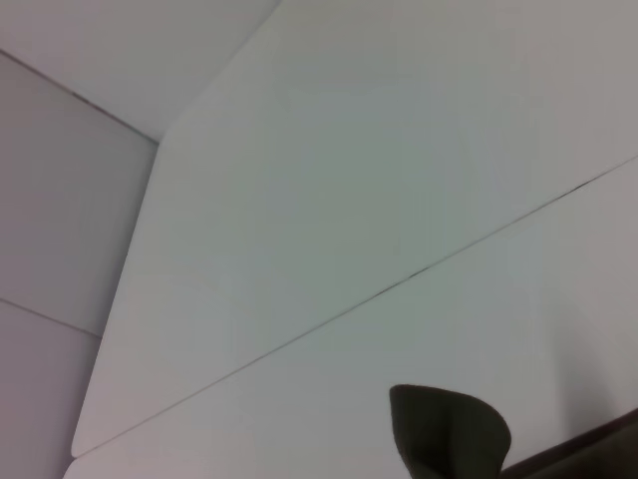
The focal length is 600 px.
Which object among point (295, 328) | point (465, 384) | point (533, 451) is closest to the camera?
point (533, 451)

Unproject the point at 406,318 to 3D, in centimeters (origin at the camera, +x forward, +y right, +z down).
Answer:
(38.8, 5.2, 5.0)

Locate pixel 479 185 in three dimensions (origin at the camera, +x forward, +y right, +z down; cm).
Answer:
(38.6, 9.9, -3.6)

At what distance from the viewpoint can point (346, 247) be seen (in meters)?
0.482

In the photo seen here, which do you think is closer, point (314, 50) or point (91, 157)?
point (314, 50)

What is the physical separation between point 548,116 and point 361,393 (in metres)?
0.209

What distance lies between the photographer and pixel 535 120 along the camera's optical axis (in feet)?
1.224

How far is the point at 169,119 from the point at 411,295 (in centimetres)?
79.0

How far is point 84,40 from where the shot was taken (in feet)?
3.066

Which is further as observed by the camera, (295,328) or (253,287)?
(253,287)

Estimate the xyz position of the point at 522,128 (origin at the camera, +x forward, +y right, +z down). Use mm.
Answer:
(379, 123, -70)

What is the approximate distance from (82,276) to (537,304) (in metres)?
0.771

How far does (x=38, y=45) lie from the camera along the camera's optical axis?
94.0cm

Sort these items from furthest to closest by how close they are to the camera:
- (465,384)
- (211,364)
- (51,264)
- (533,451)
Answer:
(51,264), (211,364), (465,384), (533,451)

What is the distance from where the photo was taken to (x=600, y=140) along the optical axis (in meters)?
0.326

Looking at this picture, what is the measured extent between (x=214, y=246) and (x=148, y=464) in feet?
0.789

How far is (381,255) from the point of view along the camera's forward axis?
43.9 centimetres

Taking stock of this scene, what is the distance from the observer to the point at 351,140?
0.552 metres

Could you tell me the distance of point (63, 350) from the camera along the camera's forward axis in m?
0.852

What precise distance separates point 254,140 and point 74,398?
0.435 metres

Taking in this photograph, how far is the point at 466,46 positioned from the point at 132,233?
697 millimetres

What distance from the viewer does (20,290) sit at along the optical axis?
84.4 cm

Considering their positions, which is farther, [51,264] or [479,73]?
[51,264]
